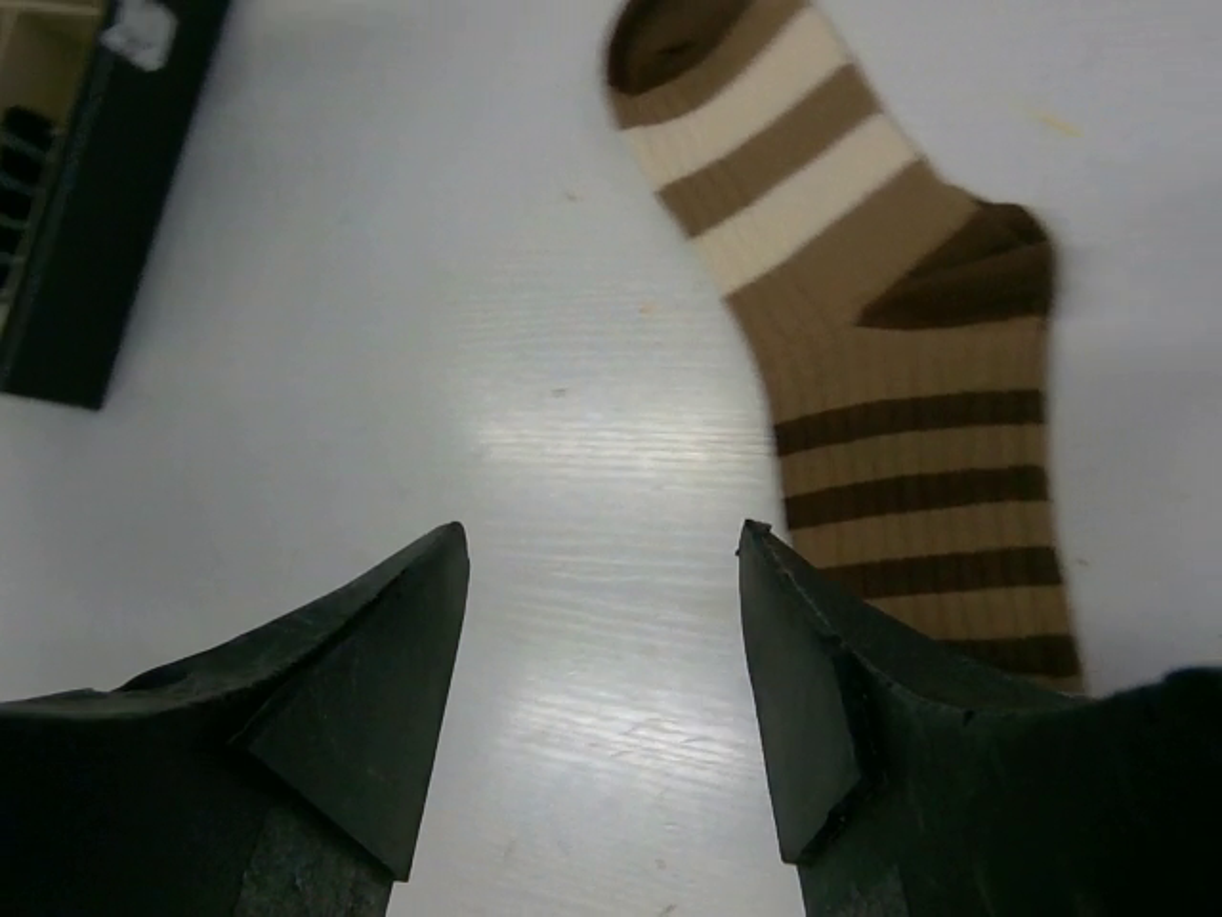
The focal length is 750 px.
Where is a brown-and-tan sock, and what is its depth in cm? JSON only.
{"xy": [888, 295], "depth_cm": 23.5}
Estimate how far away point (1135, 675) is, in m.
0.209
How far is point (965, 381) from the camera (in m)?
0.225
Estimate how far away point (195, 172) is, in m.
0.352
